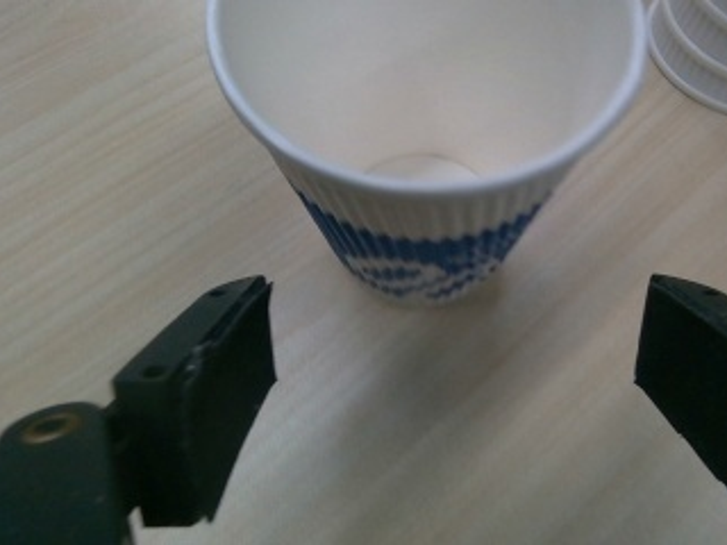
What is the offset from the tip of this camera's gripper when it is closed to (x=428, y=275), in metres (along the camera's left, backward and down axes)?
(0.003, -0.013, -0.007)

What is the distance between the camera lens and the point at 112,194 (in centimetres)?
19.0

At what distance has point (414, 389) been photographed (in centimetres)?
15.4

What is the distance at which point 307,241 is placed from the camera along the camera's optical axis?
176 mm

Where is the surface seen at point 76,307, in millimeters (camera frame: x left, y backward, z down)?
(96, -175, 12)

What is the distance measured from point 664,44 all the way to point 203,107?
0.603 feet

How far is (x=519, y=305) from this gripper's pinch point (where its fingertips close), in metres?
0.058

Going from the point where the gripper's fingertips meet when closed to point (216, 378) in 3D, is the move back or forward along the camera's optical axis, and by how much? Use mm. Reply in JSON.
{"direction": "back", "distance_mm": 36}

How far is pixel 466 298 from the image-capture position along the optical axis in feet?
0.533

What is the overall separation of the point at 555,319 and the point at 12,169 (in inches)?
8.11

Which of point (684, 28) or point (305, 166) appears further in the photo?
point (684, 28)

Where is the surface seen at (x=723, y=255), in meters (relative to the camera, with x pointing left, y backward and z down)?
(-0.124, -0.159, -0.006)

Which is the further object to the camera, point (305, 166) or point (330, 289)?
point (330, 289)

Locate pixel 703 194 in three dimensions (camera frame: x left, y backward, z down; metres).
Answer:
(-0.123, -0.168, -0.029)

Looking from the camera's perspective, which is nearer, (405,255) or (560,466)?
(405,255)

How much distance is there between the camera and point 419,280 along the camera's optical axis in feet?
0.425

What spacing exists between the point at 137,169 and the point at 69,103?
4.5 centimetres

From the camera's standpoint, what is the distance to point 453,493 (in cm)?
14.2

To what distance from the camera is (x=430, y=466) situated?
0.145 m

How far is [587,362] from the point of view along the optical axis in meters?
0.151

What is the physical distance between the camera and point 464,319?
160 millimetres

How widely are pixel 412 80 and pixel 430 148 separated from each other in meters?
0.028

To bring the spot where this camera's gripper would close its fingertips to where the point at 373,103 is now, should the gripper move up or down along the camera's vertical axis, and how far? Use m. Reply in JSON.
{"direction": "up", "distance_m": 0.061}

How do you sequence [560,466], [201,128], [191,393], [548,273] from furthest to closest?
[201,128]
[548,273]
[560,466]
[191,393]

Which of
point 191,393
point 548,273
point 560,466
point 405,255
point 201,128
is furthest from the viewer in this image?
point 201,128

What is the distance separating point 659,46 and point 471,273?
0.138m

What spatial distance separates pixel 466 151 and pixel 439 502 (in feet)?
0.373
